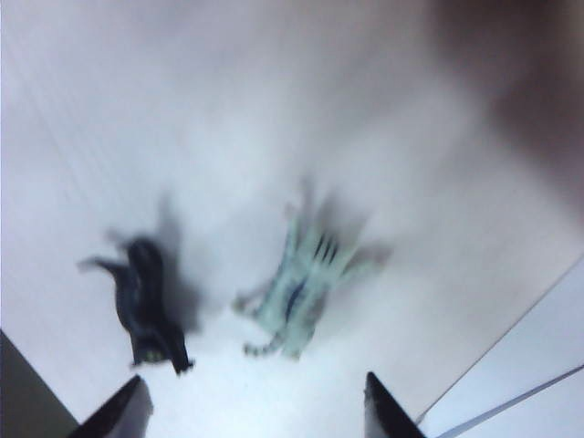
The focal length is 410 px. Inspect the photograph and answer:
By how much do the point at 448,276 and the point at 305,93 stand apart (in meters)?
0.09

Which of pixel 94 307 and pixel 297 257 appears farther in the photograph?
pixel 94 307

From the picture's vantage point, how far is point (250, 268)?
17.3 centimetres

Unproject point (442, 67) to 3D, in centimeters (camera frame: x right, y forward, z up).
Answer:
(5.1, 14.7, 5.3)

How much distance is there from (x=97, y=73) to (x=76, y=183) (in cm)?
4.9

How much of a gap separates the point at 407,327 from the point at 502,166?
0.227 feet

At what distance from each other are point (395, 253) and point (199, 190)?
84 mm

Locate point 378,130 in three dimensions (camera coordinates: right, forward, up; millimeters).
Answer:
(30, 154, 33)

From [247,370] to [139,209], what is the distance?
0.276ft

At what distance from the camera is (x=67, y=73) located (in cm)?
18.0

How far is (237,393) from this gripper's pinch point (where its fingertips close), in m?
0.10

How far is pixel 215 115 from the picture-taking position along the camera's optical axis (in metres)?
0.17

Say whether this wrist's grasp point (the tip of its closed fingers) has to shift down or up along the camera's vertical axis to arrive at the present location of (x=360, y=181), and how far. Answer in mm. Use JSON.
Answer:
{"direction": "up", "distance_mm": 51}

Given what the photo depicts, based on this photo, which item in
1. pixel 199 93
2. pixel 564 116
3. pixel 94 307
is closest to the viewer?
pixel 564 116

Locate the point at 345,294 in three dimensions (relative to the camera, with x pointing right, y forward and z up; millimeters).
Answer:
(19, 166, -31)

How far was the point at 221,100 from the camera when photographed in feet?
0.55

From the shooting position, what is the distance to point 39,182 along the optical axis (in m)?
0.19

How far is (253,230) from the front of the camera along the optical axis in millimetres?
171

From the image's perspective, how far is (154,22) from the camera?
0.17 meters

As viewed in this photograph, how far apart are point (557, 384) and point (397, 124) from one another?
112 mm

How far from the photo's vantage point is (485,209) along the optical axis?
0.15m

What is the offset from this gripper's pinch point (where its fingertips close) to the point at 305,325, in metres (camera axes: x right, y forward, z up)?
(0.012, 0.076, -0.007)

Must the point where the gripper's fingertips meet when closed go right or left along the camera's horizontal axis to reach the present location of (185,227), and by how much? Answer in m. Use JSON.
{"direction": "left", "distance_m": 0.039}

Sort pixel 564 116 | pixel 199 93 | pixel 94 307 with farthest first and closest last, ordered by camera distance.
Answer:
1. pixel 94 307
2. pixel 199 93
3. pixel 564 116

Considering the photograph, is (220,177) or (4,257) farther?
(4,257)

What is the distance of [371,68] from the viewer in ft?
0.50
